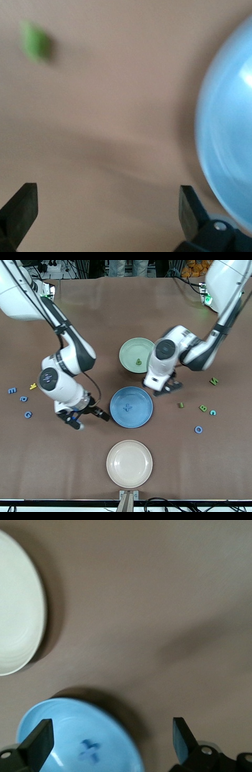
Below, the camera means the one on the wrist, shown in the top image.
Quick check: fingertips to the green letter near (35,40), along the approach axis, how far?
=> Still 4.3 cm.
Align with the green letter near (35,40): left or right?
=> Hmm, left.
